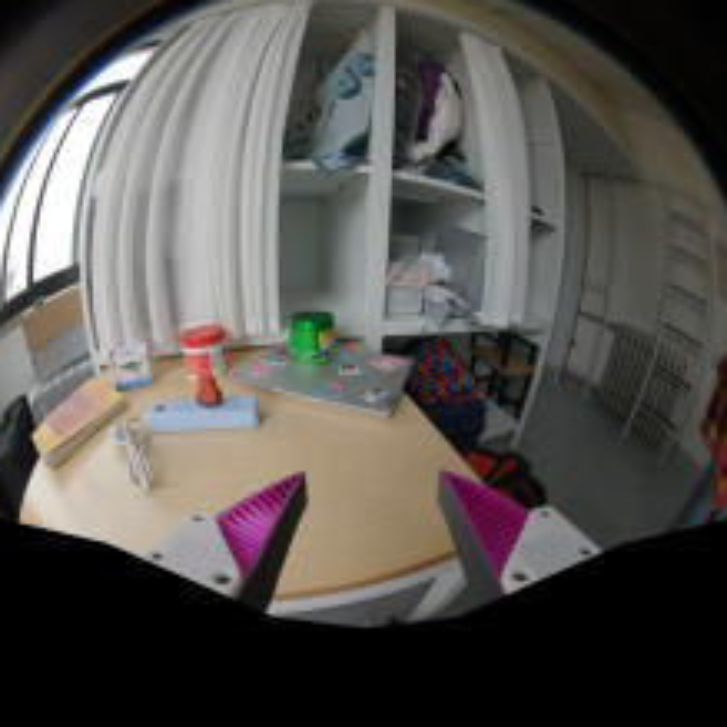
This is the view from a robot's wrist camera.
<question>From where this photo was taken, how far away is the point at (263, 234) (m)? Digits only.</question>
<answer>0.538</answer>
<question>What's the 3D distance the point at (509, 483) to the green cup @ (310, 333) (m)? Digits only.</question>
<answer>1.008</answer>
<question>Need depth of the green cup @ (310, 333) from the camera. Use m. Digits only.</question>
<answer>0.534</answer>
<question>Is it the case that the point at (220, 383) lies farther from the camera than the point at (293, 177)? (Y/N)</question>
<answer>N.</answer>
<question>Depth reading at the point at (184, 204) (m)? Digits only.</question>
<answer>0.476</answer>
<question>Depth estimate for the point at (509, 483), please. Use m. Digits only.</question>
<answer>1.012</answer>
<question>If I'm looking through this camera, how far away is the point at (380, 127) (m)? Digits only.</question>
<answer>0.544</answer>
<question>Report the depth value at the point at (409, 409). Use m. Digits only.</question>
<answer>0.454</answer>
